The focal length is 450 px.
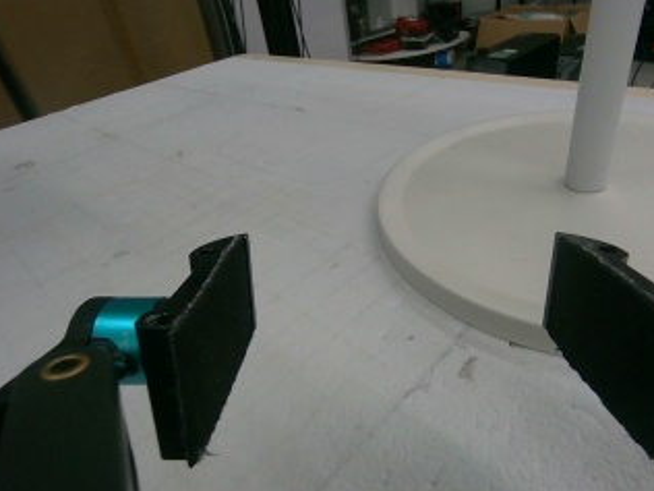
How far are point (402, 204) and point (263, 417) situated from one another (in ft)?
0.412

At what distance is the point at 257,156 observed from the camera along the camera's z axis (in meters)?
0.347

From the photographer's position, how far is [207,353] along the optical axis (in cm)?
7.8

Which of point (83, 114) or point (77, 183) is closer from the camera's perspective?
point (77, 183)

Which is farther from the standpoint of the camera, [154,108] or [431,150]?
[154,108]

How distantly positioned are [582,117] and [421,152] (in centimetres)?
9.9

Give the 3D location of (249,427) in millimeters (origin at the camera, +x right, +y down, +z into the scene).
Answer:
(-26, 61, 151)

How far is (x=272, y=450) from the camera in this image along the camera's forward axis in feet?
0.469

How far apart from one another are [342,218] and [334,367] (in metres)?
0.105

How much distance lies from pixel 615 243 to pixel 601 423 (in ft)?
0.268

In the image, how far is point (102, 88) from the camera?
1480 mm

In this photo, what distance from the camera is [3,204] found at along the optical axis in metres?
0.352

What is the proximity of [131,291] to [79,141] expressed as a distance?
11.71 inches

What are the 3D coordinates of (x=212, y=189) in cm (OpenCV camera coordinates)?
(-7.8, -3.8, 31.1)

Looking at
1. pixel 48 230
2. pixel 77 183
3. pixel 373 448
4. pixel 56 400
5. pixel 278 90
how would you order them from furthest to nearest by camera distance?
pixel 278 90
pixel 77 183
pixel 48 230
pixel 373 448
pixel 56 400

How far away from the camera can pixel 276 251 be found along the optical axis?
236mm

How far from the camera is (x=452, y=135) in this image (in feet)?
0.955

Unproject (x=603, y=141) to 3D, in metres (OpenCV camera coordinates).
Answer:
(0.126, -0.047, 0.197)

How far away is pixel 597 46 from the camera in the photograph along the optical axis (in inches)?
7.01

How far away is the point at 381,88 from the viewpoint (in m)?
0.446

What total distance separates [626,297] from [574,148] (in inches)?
6.29

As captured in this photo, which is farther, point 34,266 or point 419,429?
point 34,266

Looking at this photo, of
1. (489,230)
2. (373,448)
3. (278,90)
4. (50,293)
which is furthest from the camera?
(278,90)
